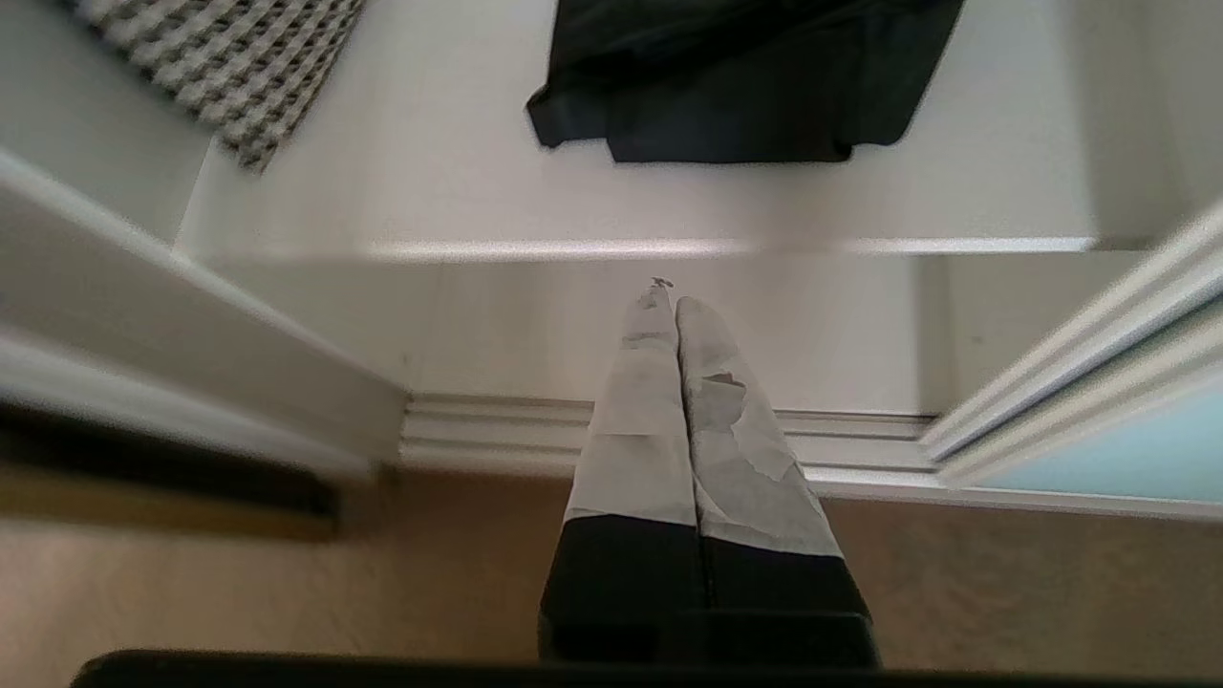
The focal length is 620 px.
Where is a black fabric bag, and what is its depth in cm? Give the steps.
Position in the image: (694, 79)
Opposite edges: (547, 81), (928, 81)
Apparent size = 928 - 547 = 381 px
Actual size ~ 25.7 cm
Distance = focal length * actual size / apparent size = 620 * 25.7 / 381 = 41.8 cm
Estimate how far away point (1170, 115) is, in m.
0.378
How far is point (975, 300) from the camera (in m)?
0.721
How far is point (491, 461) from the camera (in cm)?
89.5
